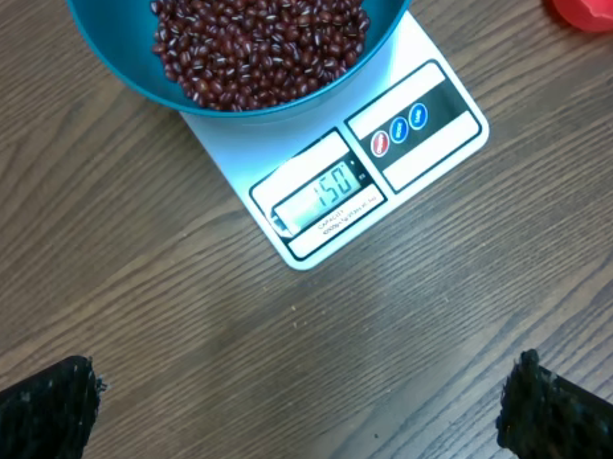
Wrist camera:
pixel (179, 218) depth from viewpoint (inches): 11.4
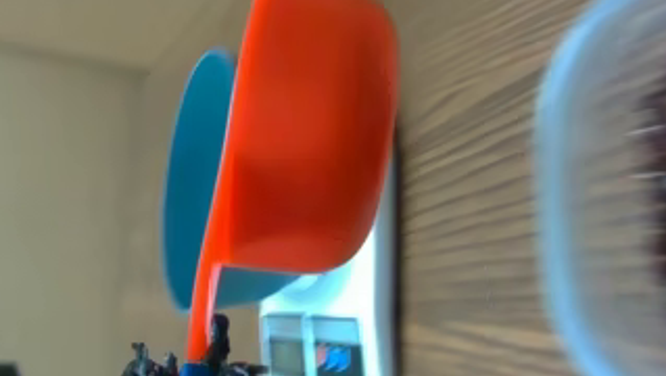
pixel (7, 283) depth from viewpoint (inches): 41.8
